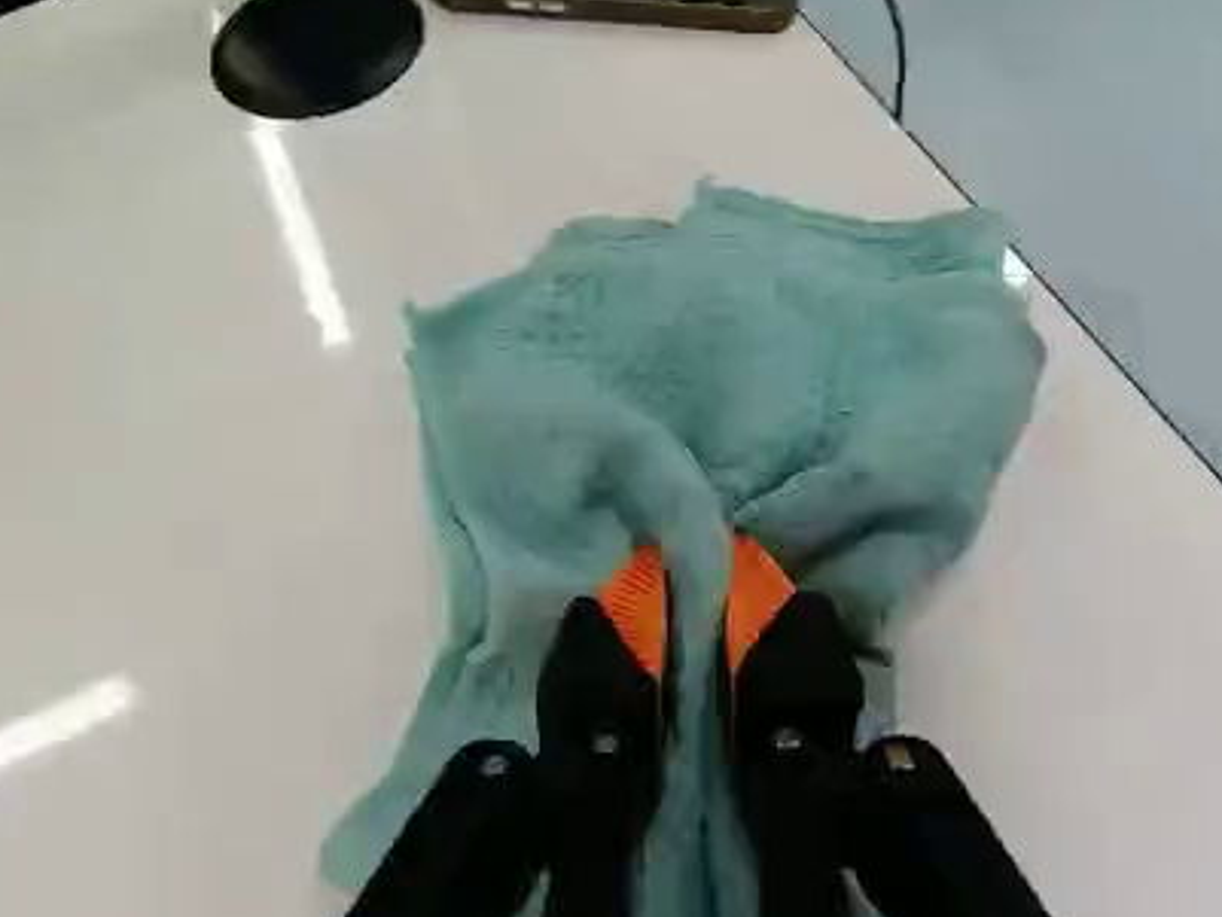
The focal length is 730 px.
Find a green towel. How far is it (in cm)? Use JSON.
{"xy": [793, 376], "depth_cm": 17.0}
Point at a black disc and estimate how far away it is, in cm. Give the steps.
Position in the image: (327, 41)
Endpoints: (214, 78), (419, 10)
Size in pixels = √((419 − 214)² + (78 − 10)²) = 216 px
True size ≈ 9.0 cm
Distance = focal length × true size ÷ size in pixels = 730 × 9.0 ÷ 216 = 30.4 cm
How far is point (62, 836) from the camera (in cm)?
18.9
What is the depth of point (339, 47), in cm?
30.5
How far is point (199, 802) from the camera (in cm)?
19.3
